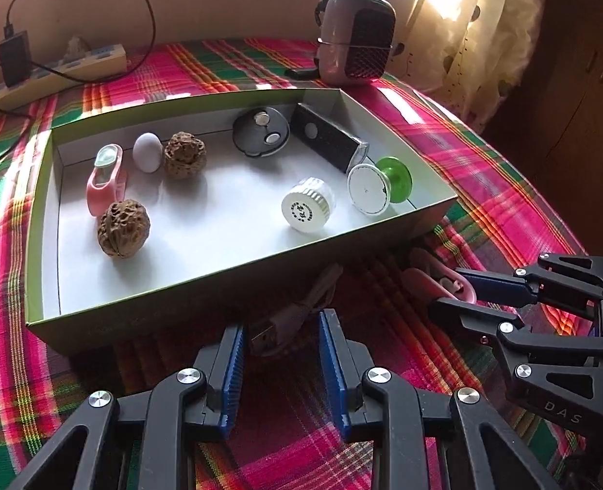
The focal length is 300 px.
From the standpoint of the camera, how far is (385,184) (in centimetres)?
17.1

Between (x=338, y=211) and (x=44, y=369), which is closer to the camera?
(x=44, y=369)

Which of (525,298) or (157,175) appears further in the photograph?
(157,175)

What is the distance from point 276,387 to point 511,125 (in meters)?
0.953

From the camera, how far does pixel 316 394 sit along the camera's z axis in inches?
4.75

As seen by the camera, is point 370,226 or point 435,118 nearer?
point 370,226

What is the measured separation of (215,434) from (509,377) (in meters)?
0.120

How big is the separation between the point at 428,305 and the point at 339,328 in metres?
0.079

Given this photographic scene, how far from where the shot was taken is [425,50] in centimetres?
61.1

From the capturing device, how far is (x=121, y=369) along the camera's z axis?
0.105 m

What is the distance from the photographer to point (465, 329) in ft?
0.436

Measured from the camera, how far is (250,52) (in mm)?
389

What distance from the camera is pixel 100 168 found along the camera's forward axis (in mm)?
142

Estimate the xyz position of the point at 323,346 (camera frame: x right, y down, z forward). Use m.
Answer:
(0.008, 0.037, 0.104)

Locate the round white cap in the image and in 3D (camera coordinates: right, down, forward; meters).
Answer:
(302, 210), at (0.001, -0.019, 0.161)

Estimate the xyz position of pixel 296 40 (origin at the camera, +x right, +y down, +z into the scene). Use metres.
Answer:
(-0.003, -0.404, 0.493)

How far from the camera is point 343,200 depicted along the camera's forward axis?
0.201 meters

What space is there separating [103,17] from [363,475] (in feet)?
1.885
